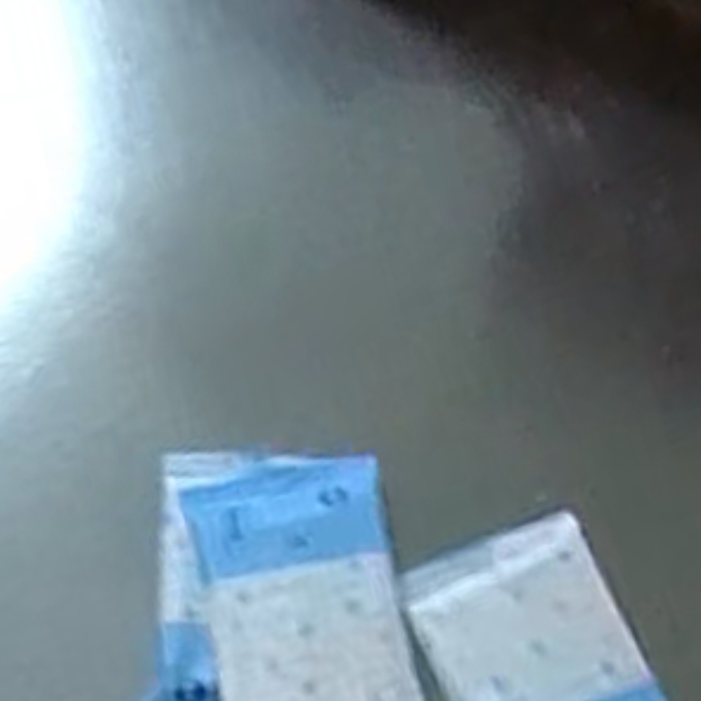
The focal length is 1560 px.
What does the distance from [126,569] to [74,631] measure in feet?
0.119

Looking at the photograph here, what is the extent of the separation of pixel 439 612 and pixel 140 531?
0.513 feet

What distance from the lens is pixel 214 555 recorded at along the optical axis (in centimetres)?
68.2

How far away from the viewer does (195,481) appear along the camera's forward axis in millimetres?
714

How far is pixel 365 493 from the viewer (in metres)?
0.691

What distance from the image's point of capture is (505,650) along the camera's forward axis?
26.04 inches

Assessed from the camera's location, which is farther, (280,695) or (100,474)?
(100,474)

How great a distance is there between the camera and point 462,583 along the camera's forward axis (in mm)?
680

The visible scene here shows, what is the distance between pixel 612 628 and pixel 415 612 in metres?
0.083

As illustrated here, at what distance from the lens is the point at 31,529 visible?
2.432 ft

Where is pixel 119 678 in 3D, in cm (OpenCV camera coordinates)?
(-10.7, 15.2, 74.0)

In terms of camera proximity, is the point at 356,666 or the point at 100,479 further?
the point at 100,479

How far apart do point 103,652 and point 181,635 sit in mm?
82

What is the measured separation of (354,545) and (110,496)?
0.442 feet

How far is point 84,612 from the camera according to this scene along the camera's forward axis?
2.428 feet

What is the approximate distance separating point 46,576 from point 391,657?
0.181 m

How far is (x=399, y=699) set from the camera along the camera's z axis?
0.647 meters

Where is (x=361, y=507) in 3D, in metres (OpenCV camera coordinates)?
(0.005, 0.068, 0.686)

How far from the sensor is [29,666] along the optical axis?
2.399 ft

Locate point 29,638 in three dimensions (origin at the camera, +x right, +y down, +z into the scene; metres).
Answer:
(-0.148, 0.133, 0.735)

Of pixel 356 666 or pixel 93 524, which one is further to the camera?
pixel 93 524
